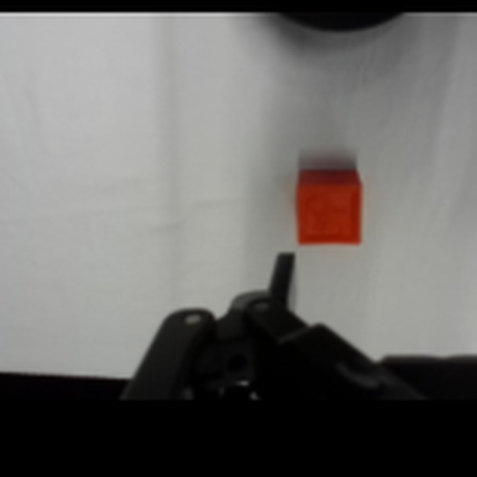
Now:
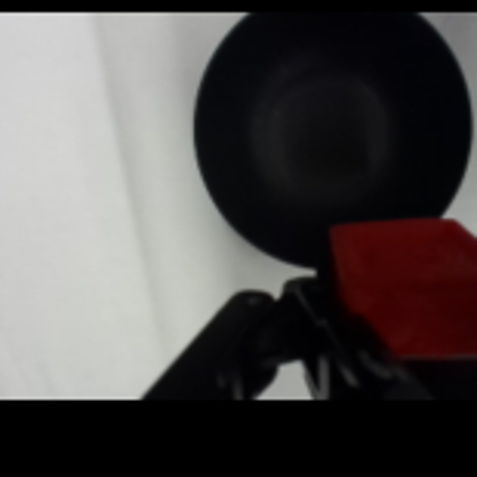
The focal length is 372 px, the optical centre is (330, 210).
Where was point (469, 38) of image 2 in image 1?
out of view
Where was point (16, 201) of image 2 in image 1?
out of view
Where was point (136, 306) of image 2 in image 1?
[128, 60]
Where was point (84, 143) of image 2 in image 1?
out of view
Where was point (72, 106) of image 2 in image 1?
out of view
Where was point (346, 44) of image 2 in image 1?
out of view
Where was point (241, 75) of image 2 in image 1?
out of view
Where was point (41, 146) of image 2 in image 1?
out of view
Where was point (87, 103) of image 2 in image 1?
out of view
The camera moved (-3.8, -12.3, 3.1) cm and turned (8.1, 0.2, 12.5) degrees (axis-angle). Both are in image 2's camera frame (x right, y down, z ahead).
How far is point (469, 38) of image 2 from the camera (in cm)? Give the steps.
In image 1: out of view, so can't triangulate
Depth ≈ 28.5 cm
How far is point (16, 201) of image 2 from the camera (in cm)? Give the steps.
In image 1: out of view, so can't triangulate
Depth ≈ 28.8 cm
